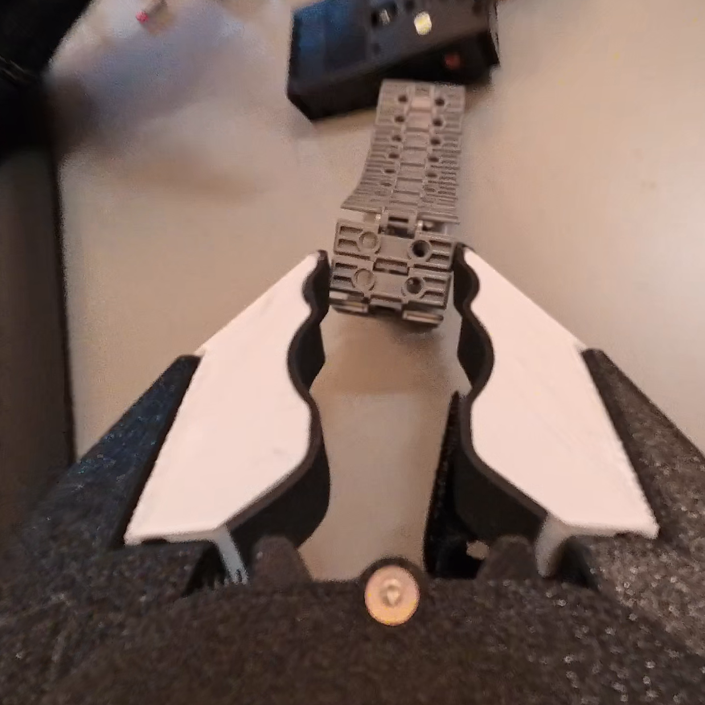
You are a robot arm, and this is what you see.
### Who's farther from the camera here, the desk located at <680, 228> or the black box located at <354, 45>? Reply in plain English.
Between the desk located at <680, 228> and the black box located at <354, 45>, the object deeper in the scene is the black box.

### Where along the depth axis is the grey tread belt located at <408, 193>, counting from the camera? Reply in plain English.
Looking through the camera, the grey tread belt located at <408, 193> is about 14.8 cm away.

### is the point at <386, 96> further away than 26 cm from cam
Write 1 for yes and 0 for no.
0

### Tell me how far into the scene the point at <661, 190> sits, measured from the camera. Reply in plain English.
From the viewpoint of this photo, the point at <661, 190> is 16.7 cm away.

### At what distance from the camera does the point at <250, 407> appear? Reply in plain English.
The camera depth at the point at <250, 407> is 8.4 cm.

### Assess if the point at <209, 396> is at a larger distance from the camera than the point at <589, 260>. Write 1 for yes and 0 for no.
0

